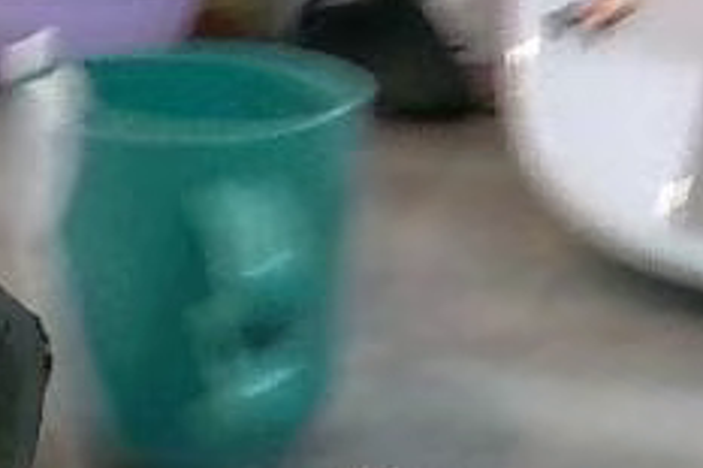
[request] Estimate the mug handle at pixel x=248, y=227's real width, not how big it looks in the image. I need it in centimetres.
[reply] 2.2
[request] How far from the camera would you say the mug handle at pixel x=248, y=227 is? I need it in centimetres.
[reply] 23.1
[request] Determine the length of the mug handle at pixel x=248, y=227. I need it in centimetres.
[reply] 5.0
